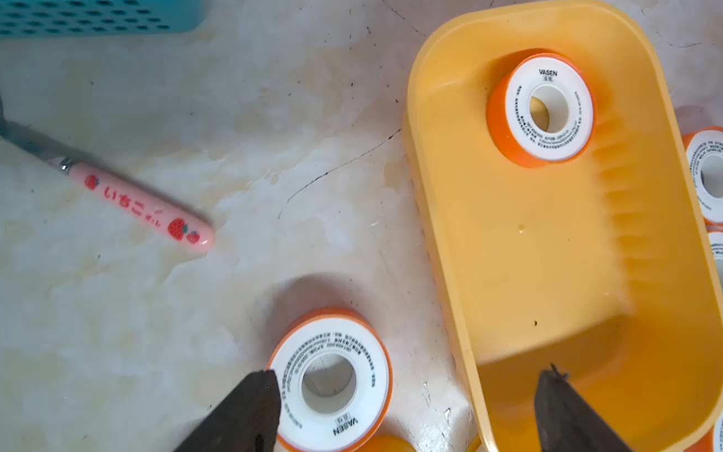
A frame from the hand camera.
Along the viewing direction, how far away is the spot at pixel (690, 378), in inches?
8.5 inches.
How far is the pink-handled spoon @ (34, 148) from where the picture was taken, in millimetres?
213 millimetres.
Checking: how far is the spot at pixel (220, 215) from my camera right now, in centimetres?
22.9 centimetres.
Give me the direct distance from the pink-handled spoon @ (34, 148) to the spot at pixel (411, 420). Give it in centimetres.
25.9 centimetres.
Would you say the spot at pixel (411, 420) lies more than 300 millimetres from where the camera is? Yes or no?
No.
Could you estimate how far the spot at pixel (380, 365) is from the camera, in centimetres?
21.9 centimetres.
